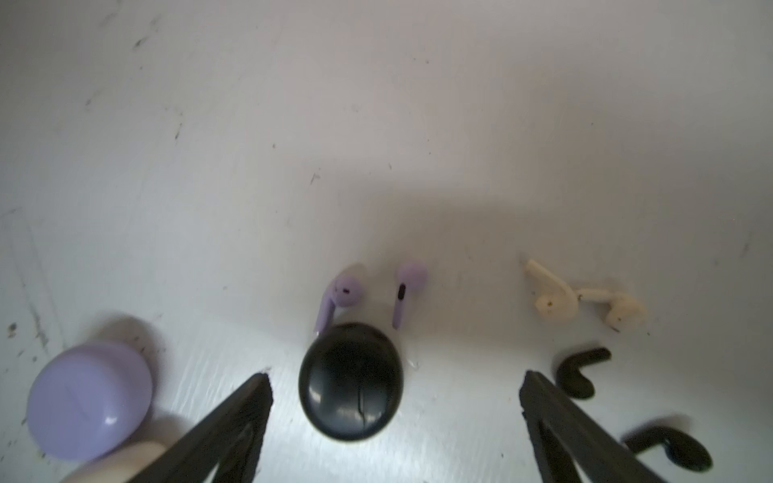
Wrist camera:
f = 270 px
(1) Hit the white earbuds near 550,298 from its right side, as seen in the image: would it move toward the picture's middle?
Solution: Yes
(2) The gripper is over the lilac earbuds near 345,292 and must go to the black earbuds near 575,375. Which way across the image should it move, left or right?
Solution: Right
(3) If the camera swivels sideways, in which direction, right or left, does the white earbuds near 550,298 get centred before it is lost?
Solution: Right
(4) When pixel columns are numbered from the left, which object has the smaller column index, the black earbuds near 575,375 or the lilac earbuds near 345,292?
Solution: The lilac earbuds
